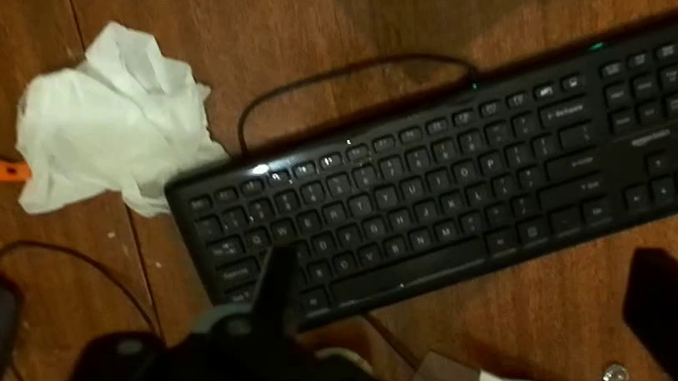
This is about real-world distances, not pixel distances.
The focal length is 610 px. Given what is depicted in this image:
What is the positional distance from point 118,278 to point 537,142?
1.043 feet

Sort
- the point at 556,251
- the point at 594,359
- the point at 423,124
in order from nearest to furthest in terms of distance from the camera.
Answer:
the point at 423,124, the point at 556,251, the point at 594,359

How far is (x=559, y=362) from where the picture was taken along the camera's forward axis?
18.70 inches

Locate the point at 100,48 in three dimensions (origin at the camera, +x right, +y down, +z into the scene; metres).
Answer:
(-0.161, -0.096, 0.417)

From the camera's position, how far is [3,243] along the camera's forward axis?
0.449 meters

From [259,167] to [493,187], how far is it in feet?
0.533

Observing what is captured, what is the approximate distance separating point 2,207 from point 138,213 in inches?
3.80

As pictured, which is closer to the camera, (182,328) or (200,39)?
(200,39)

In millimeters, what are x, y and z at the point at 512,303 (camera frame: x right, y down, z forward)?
(133, 86, 465)

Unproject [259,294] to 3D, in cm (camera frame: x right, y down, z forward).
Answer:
(-1.7, 2.2, 12.9)

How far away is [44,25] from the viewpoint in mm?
418

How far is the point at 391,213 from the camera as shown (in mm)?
427

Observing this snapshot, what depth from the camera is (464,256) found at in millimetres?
438

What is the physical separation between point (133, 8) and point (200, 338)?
13.94 inches

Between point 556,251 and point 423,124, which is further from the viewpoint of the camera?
point 556,251

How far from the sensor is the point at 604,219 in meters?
0.434

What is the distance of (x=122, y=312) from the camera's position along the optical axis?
46.1 cm

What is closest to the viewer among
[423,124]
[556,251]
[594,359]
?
[423,124]

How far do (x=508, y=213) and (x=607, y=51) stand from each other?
12.7 cm

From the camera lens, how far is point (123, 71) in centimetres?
41.8

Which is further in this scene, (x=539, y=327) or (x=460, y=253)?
(x=539, y=327)

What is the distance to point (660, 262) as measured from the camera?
0.470 feet

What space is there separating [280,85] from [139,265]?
170 millimetres
